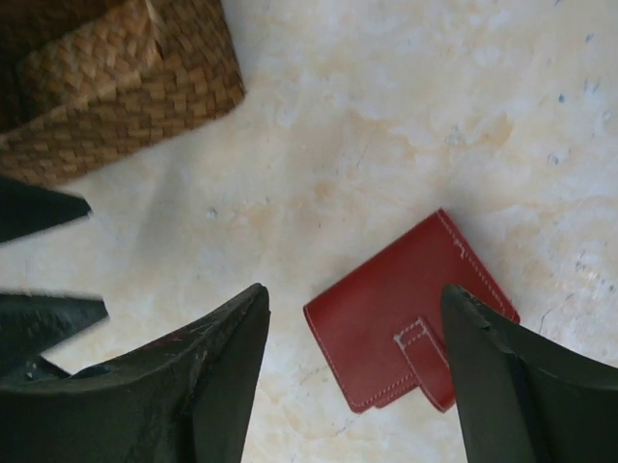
> Should the end effector go left or right so it's aligned with the woven basket near column 56, row 118?
left
> How far in front of the tool tip does the woven basket near column 56, row 118 sit along the tool axis, ignoring sideways offset?
4 inches
